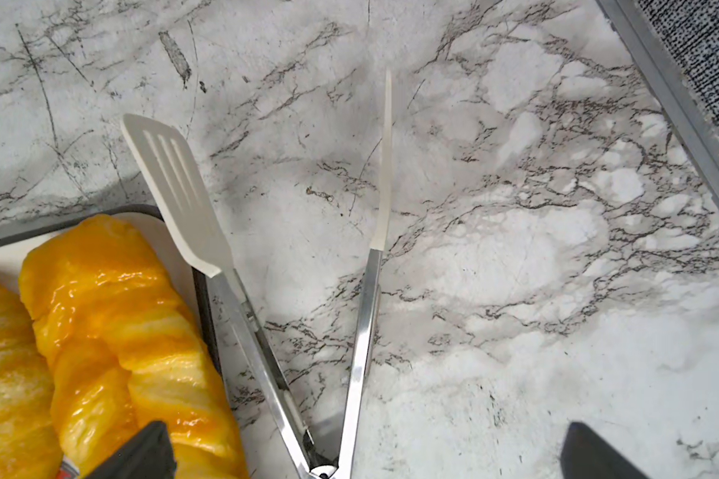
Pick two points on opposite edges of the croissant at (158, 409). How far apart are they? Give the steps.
Physical size ≈ 8.8 cm
Edges: (61, 444), (223, 387)
Size in pixels = √((223 − 61)² + (444 − 387)²) = 172 px
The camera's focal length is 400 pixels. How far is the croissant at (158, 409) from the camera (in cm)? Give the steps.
Depth = focal length × physical size ÷ size in pixels = 400 × 8.8 ÷ 172 = 20.5 cm
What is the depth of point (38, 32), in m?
0.29
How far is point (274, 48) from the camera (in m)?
0.28
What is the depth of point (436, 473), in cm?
23.1
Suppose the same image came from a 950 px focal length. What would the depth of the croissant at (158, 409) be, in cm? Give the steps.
Depth = focal length × physical size ÷ size in pixels = 950 × 8.8 ÷ 172 = 48.6 cm
